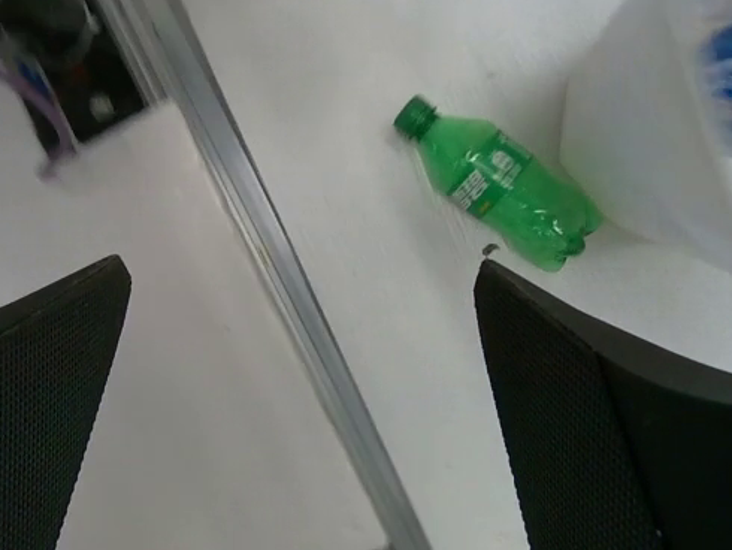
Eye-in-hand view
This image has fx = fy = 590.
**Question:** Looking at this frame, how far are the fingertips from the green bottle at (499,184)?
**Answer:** 282 millimetres

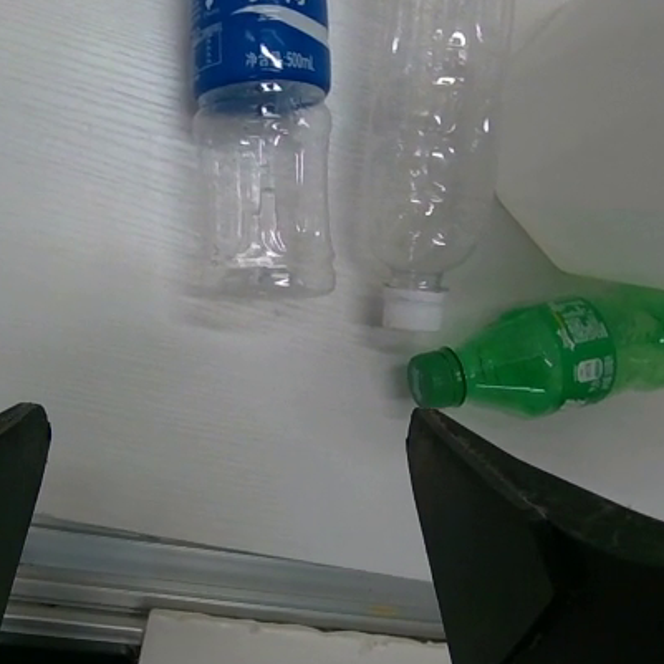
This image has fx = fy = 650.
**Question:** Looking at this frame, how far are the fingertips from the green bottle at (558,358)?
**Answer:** 232 millimetres

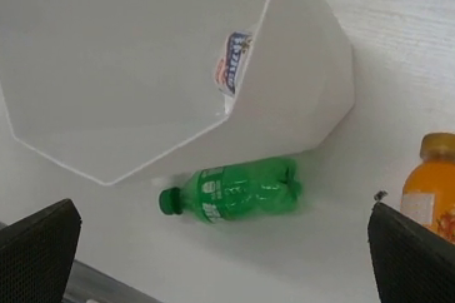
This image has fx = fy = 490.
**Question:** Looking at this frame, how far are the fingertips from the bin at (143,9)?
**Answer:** 313 millimetres

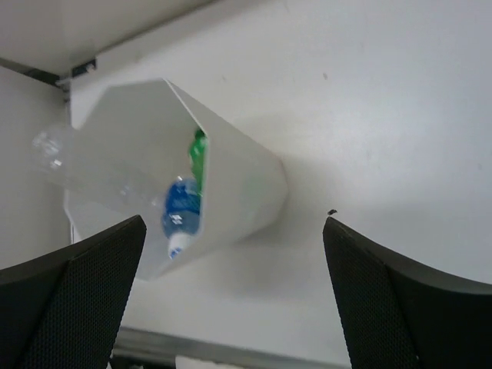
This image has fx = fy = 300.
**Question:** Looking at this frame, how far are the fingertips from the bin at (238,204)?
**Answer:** 194 millimetres

